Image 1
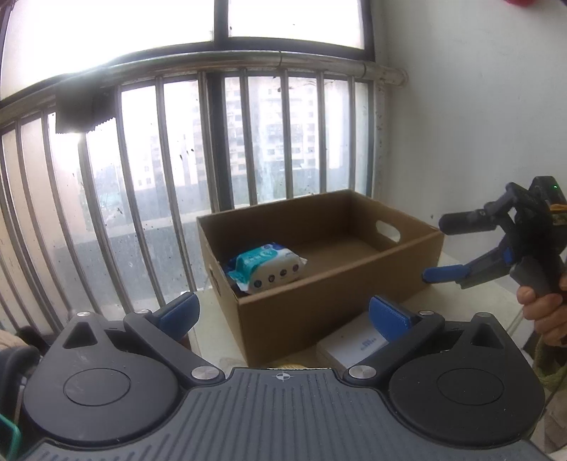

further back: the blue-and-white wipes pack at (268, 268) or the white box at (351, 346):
The blue-and-white wipes pack.
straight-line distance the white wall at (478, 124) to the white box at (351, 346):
28 inches.
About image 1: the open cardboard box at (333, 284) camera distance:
11 inches.
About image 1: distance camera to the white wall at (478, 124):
22 inches.
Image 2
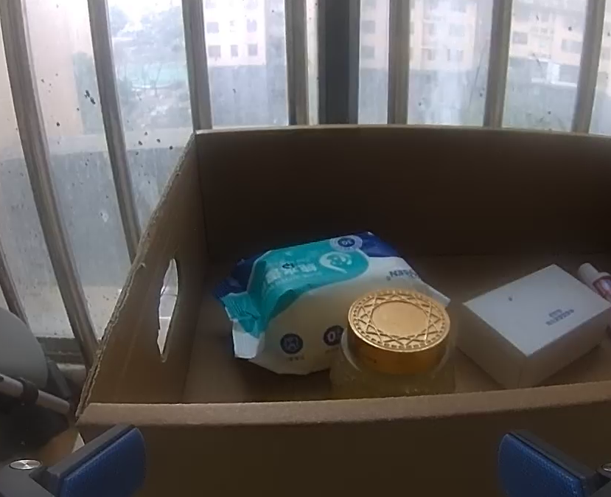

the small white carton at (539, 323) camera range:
13 inches.
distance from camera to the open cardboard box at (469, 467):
7 inches.
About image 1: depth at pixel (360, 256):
20 inches.
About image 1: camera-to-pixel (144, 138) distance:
24 inches.
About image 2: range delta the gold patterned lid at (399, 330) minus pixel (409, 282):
-2 inches.
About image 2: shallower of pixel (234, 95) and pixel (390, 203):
Pixel (390, 203).
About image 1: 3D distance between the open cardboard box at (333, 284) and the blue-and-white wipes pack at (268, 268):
5 inches.
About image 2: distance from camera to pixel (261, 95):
26 inches.
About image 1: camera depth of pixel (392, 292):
13 inches.
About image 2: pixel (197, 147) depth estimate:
16 inches.
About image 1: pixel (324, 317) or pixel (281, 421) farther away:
Pixel (324, 317).
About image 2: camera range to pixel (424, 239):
18 inches.
